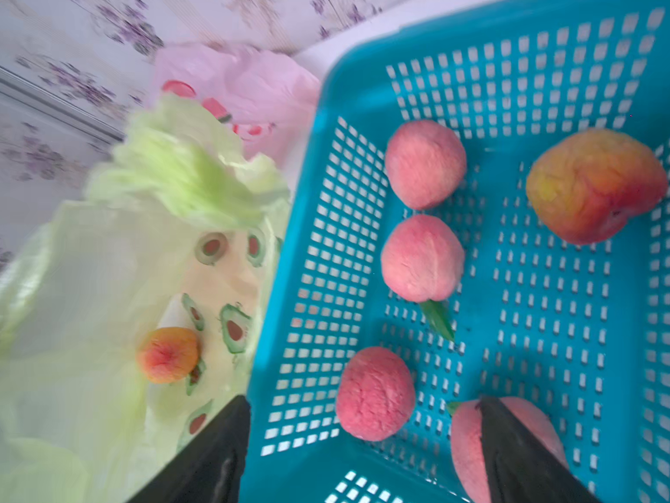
How far is the peach @ column 168, row 354 from me, looking through this camera (mm)? A rough figure will do. 382
From this vantage point, how far off is pixel column 399, row 439 (mm)? A rough figure will do. 249
Pixel column 636, row 182 is how far from the camera (mm)? A rough figure will do. 153
